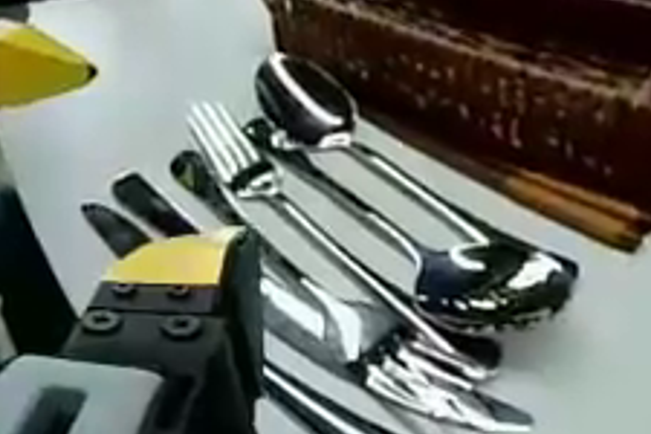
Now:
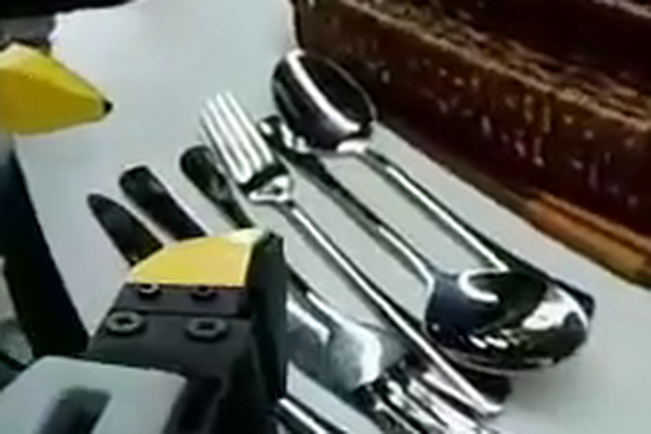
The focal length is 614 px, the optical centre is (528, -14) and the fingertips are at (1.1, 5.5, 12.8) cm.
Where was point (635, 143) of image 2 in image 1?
[605, 114]
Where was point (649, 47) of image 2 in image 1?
[617, 30]
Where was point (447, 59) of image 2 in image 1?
[422, 51]
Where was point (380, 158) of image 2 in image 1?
[364, 148]
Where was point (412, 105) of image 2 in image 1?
[391, 100]
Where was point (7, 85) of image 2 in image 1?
out of view
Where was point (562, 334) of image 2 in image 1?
[548, 288]
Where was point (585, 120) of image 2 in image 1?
[557, 95]
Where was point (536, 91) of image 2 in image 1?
[509, 71]
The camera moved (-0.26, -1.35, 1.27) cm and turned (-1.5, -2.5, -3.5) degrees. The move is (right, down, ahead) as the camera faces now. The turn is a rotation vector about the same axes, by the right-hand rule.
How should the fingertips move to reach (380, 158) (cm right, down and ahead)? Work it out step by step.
Same point in image 1: (364, 148)
Lens distortion: small
With the camera's turn undone = (364, 148) rotated by (1.5, 2.5, 3.5) degrees = (384, 120)
Disparity in y = 120 - 158 = -38 px
Pixels from centre = 120 - (-14) = 134 px
Depth = (focal length * move down - pixels from centre * move ahead) / disparity = (614 * (-1.35) - 134 * 1.27) / (-38) = (-828.9 - 170.18) / (-38) = -999.08 / (-38) = 26.3 cm
Right of the camera ≈ -6.7 cm
Down from the camera ≈ 7.8 cm
Offset = (right, down, depth) - fingertips = (-6.7, 7.8, 26.3) - (1.1, 5.5, 12.8) = (-7.8, 2.3, 13.5) cm
Is that point where the fingertips would close? no
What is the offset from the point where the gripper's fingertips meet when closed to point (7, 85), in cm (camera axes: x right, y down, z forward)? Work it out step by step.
Same point in image 1: out of view, so can't triangulate
Depth by eye ≈ 14.4 cm
Right of the camera ≈ -17.1 cm
Down from the camera ≈ 3.3 cm
Offset = (right, down, depth) - fingertips = (-17.1, 3.3, 14.4) - (1.1, 5.5, 12.8) = (-18.2, -2.2, 1.6) cm
Is that point where the fingertips would close? no
